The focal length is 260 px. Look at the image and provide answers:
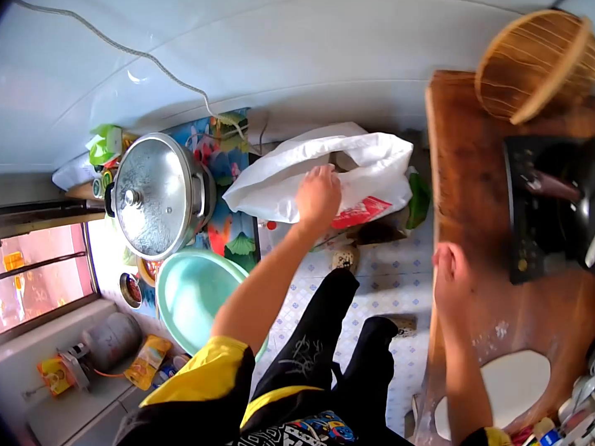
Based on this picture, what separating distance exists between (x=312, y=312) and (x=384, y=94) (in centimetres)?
76.9

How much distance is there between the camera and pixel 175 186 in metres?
0.527

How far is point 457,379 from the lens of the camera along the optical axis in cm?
28.3

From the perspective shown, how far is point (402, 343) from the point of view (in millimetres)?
1117

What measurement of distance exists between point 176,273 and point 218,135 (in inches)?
16.54

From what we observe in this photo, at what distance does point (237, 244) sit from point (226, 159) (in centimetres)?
24.6

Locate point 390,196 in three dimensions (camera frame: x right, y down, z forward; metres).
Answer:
(0.218, -0.063, 0.574)

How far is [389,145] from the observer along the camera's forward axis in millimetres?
474

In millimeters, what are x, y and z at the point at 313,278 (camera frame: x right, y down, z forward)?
(75, 269, 1222)

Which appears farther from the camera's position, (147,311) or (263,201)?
(147,311)

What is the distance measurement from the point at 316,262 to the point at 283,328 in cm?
43.0

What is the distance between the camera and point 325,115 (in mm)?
850

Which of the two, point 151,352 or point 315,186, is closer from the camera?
point 315,186

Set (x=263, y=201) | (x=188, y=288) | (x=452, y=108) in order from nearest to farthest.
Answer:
1. (x=452, y=108)
2. (x=263, y=201)
3. (x=188, y=288)

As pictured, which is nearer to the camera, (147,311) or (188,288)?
(188,288)

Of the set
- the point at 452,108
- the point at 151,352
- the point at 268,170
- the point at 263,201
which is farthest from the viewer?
the point at 151,352

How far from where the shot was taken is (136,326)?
1.610 meters

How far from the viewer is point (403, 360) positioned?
1134mm

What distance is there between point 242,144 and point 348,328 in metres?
0.996

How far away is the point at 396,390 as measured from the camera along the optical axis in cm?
119.4

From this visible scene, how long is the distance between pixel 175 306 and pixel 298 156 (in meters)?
0.602

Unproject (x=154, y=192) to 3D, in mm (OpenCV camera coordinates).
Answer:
(-337, -68, 527)

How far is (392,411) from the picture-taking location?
121.9cm
